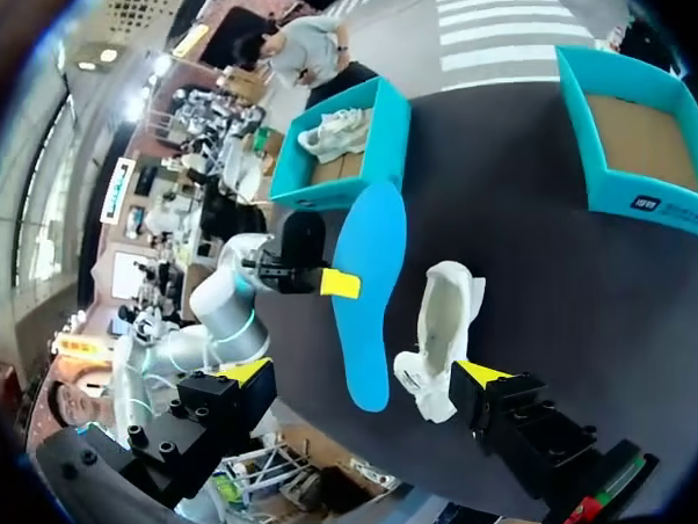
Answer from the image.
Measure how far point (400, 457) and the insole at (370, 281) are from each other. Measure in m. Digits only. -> 0.474
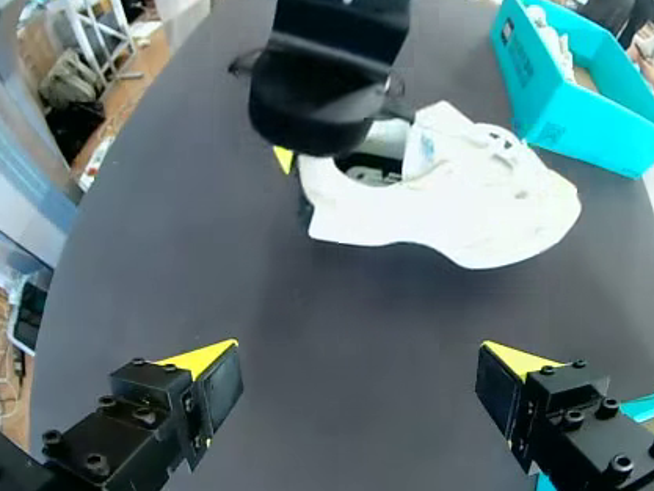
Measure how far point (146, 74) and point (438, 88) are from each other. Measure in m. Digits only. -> 1.886
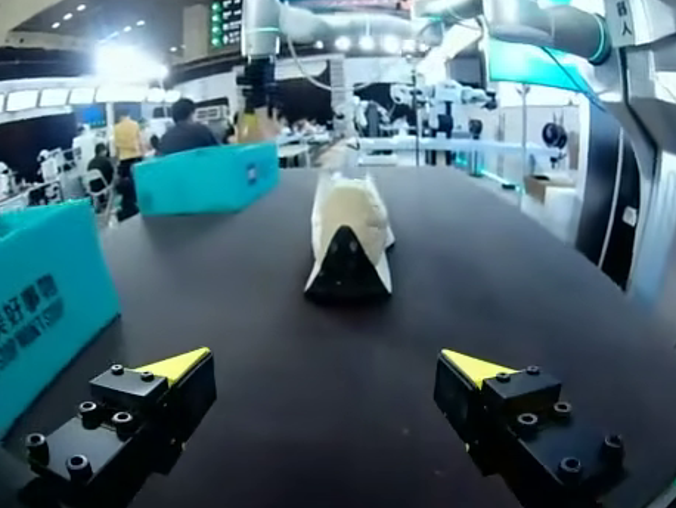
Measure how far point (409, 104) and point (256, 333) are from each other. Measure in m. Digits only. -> 2.874
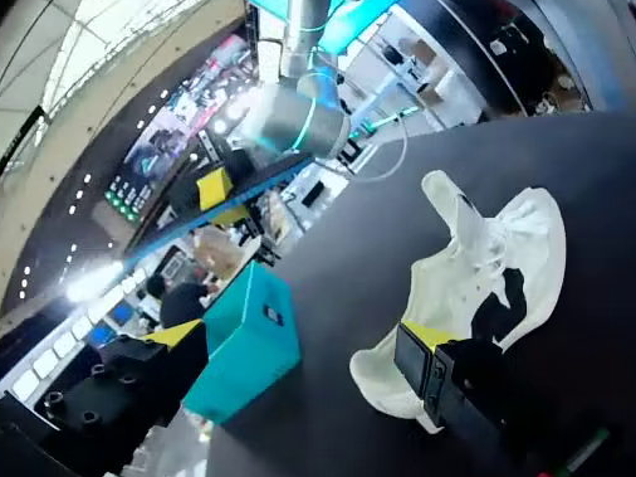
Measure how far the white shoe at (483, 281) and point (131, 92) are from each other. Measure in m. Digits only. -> 6.336
